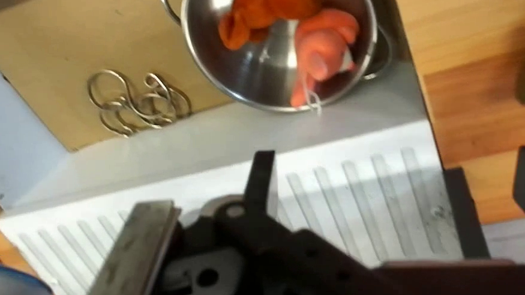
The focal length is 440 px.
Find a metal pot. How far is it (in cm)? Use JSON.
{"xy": [252, 72], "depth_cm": 31.4}
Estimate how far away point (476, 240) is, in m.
0.226
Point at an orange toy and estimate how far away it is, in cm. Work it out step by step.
Location: (327, 32)
Opposite edges: (297, 56), (352, 60)
Span in the image = √((352 - 297)² + (60 - 56)²) = 55 px
Physical span ≈ 3.7 cm
Distance from the camera = focal length · physical span / span in the image = 440 · 3.7 / 55 = 29.6 cm
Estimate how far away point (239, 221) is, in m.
0.110
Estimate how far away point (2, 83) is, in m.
0.363
